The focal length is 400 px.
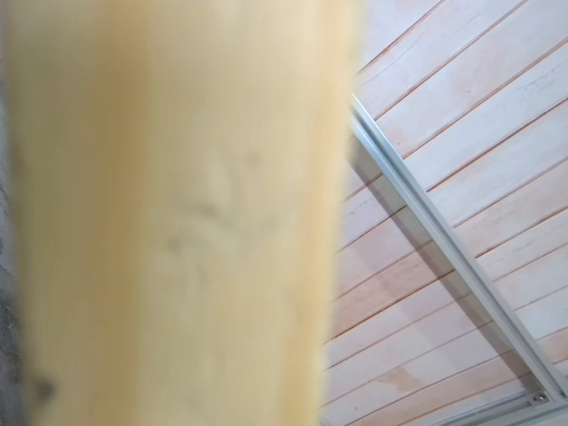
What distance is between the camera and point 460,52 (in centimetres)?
66.4

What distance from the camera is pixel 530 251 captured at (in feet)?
2.595

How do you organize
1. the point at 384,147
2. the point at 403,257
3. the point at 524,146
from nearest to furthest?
the point at 384,147
the point at 524,146
the point at 403,257

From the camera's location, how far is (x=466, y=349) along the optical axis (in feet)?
2.810

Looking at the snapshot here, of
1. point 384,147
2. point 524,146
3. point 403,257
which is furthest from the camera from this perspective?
point 403,257

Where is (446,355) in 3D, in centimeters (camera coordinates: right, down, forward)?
(27.8, 24.7, 85.9)

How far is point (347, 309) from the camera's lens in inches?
31.80

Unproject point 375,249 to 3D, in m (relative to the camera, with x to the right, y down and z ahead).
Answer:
(0.142, 0.060, 0.767)

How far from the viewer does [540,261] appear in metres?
0.800

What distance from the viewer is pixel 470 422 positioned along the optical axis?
0.891 metres

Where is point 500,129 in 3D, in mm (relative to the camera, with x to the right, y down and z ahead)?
(291, -110, 712)

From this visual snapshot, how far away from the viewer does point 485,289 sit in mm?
777

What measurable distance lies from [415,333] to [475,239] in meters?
0.187

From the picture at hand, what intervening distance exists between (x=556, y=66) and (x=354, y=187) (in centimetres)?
28.1

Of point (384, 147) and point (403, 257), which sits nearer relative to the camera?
point (384, 147)

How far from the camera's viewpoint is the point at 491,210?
75.9 cm

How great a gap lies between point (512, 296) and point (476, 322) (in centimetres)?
6.6

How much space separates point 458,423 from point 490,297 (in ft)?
0.899

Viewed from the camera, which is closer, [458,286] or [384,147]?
[384,147]

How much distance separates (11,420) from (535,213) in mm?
779

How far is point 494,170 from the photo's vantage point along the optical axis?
73.5 centimetres

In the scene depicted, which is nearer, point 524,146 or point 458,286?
point 524,146

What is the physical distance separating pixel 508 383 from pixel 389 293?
282 mm
